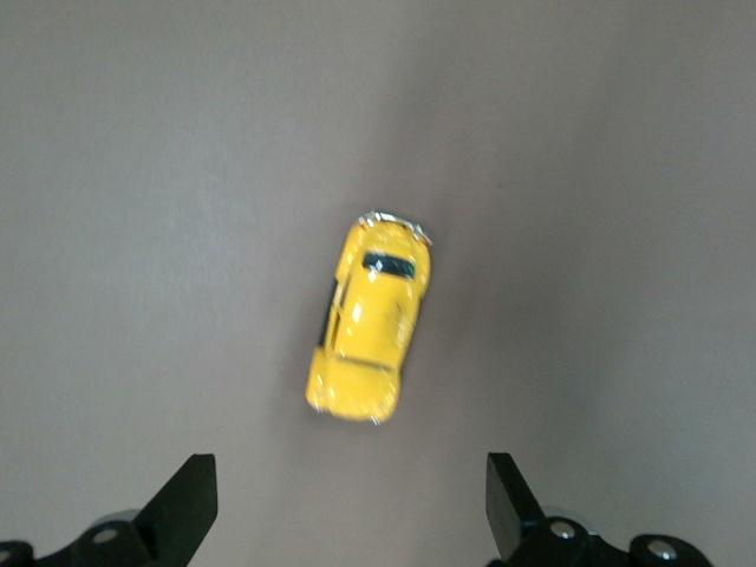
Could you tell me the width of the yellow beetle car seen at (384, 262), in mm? 46 millimeters
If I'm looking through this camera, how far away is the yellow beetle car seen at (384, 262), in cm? 22.5 centimeters
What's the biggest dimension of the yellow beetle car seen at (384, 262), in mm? 112 millimeters
